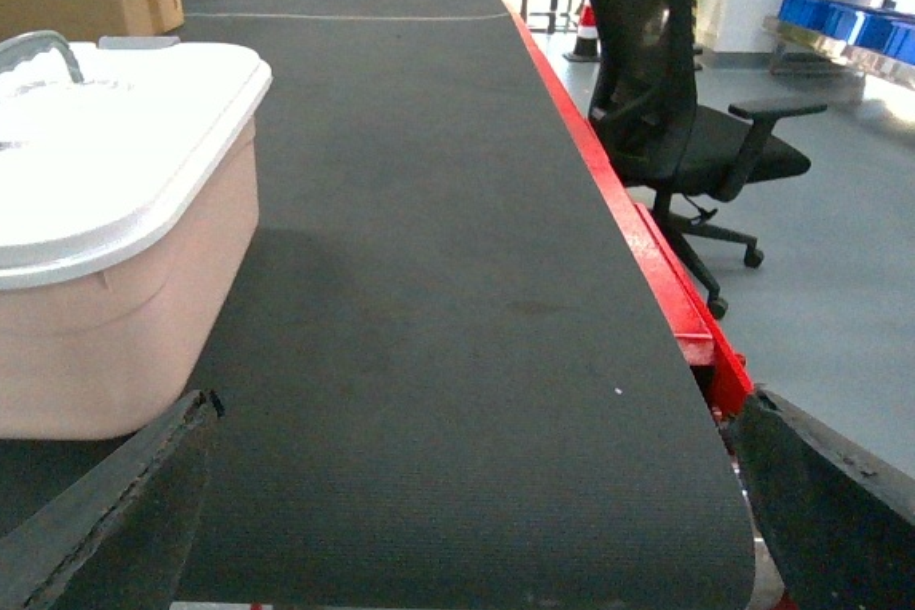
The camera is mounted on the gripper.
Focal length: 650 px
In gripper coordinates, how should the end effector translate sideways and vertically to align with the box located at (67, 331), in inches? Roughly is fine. Left: 7 in / down: 4 in.
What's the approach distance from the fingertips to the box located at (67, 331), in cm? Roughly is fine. 17 cm.
